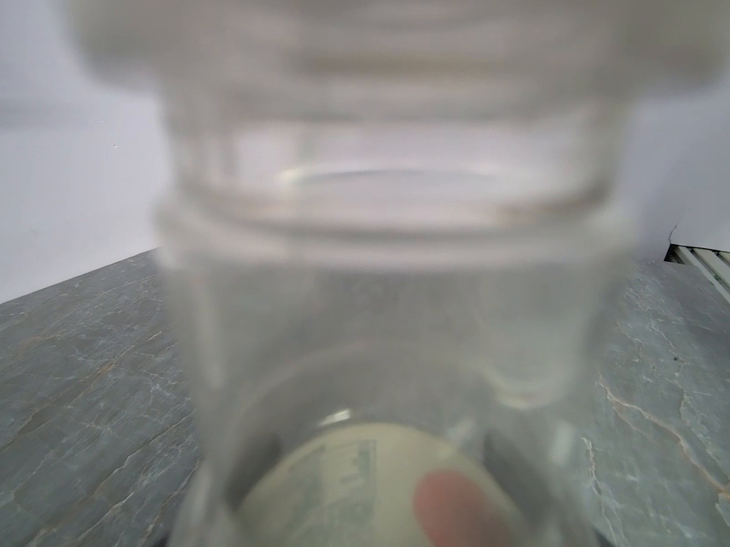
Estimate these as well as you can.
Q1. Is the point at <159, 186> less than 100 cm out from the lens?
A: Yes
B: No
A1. A

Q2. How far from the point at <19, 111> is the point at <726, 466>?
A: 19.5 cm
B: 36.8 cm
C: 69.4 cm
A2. C

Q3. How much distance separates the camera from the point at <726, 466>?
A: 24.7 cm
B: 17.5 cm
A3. B

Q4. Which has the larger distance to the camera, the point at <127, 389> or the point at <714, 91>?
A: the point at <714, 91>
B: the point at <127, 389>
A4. A

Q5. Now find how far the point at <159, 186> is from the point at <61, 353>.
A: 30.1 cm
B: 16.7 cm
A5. A

